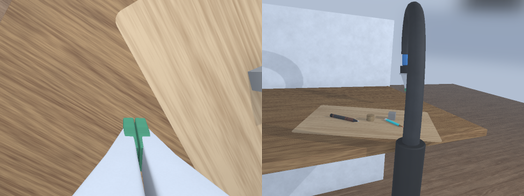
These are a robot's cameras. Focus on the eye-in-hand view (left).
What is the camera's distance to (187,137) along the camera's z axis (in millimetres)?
218

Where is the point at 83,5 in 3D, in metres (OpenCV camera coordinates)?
(-0.057, -0.111, 0.165)

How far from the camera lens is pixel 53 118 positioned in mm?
188

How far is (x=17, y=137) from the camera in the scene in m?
0.187

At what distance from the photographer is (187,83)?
20.1 centimetres

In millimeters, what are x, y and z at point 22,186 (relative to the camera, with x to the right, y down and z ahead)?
(-153, 125, 202)

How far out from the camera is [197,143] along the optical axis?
0.222 meters

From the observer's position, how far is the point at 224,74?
0.206 meters

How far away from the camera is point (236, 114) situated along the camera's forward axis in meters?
0.221

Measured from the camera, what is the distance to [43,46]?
0.169 m

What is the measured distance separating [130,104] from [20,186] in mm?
194

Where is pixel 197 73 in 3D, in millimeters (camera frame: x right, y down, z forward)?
(90, -35, 200)

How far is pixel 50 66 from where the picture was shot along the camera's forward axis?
17.4 cm
